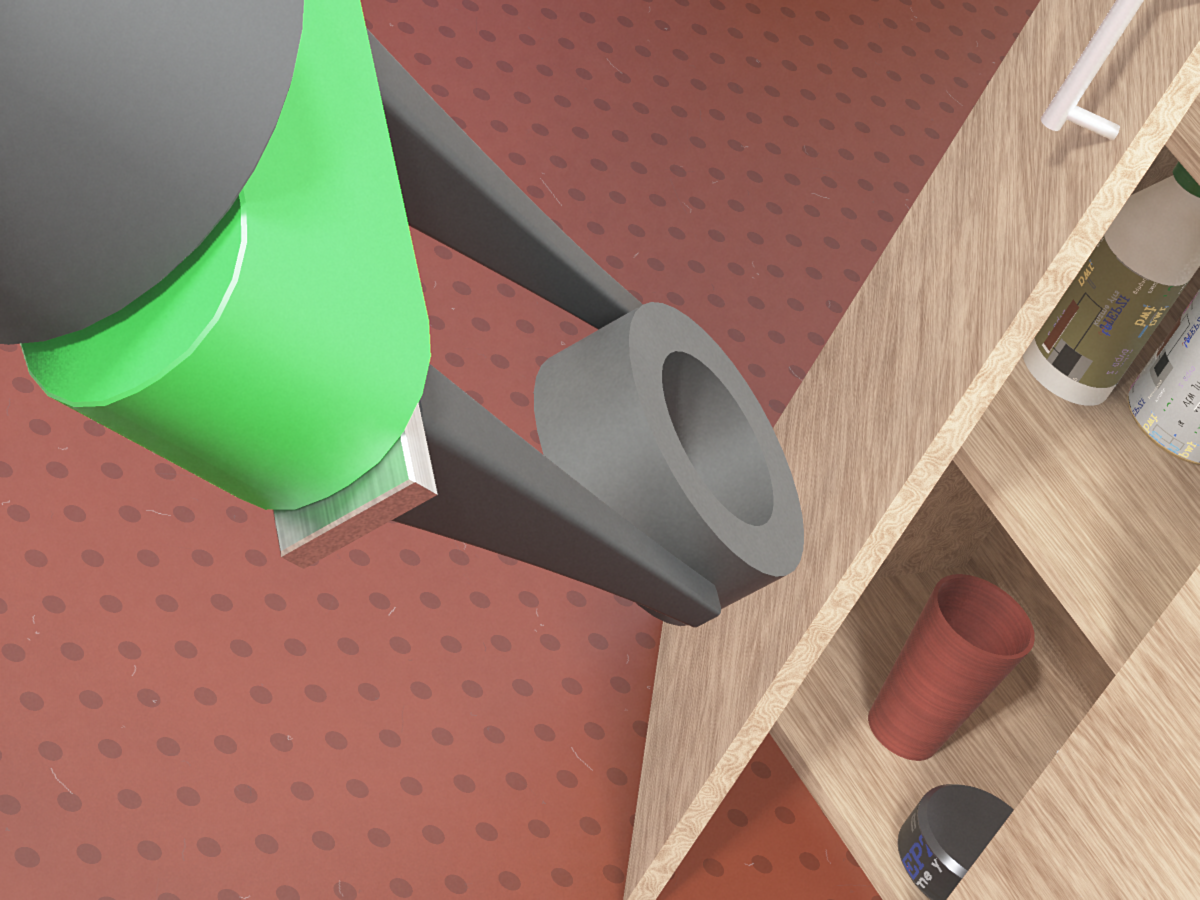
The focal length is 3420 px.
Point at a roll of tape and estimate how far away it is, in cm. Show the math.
Position in the image: (647, 461)
Edges: (570, 346), (803, 548)
Size in the image = √((803 - 570)² + (548 - 346)²) = 308 px
Real size ≈ 5.2 cm
Distance from the camera = focal length × real size / size in the image = 3420 × 5.2 / 308 = 57.7 cm
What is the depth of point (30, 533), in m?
1.976
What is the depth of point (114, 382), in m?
0.434
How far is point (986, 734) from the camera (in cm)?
220.1
